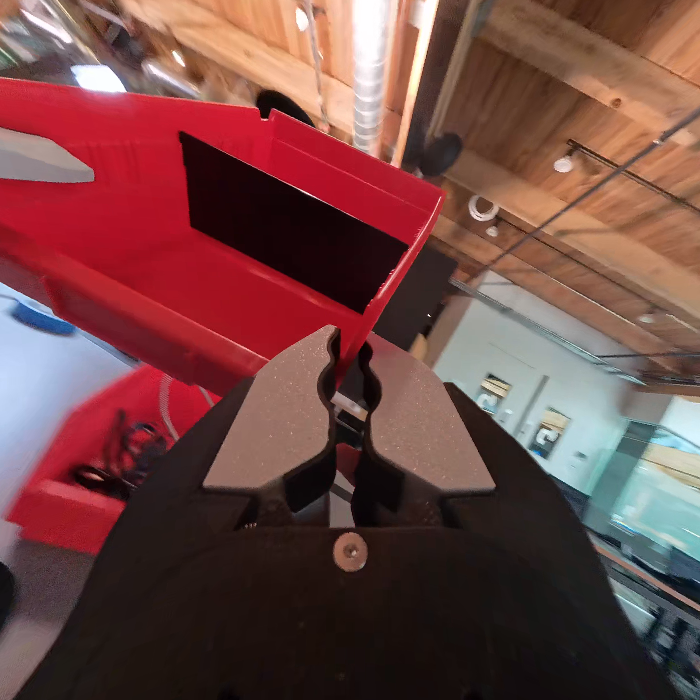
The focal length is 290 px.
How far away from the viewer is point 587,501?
8.558 ft

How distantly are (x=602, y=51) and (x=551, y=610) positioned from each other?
2.98m

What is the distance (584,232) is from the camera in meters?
2.98

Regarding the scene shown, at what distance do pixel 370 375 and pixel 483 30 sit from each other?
2.83m

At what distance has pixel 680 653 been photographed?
2.03m

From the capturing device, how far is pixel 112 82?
0.59 m

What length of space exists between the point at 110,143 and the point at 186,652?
0.842ft

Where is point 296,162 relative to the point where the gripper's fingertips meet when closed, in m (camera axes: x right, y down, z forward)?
(-0.059, -0.201, 0.182)

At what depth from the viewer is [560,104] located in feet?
7.40

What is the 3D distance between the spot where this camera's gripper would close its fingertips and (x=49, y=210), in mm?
185

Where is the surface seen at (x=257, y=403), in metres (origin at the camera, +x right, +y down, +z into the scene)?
(-0.027, 0.016, 0.085)

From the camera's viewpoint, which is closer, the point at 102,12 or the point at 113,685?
the point at 113,685

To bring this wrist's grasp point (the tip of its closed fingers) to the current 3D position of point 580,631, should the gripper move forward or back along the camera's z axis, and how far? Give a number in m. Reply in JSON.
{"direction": "back", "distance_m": 0.103}

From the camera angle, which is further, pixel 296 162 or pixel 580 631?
pixel 296 162

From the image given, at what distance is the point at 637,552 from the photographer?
13.090ft

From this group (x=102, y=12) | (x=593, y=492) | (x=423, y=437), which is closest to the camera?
(x=423, y=437)

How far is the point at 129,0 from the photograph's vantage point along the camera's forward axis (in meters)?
3.15

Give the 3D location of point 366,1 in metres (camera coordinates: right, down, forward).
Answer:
(0.089, -1.863, 1.571)

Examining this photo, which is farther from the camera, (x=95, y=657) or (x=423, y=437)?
(x=423, y=437)

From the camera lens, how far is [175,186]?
0.768ft

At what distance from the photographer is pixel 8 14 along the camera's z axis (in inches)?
129.49

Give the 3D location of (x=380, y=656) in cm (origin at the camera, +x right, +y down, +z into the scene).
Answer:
(0.4, 4.1, 3.9)

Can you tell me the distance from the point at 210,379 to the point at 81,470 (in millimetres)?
241

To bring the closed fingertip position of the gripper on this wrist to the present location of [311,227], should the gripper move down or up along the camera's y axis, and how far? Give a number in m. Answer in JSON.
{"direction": "up", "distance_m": 0.087}

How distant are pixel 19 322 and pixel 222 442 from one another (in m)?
0.69

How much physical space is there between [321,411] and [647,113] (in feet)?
9.56

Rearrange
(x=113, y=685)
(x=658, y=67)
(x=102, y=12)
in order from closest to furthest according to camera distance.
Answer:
(x=113, y=685) → (x=658, y=67) → (x=102, y=12)
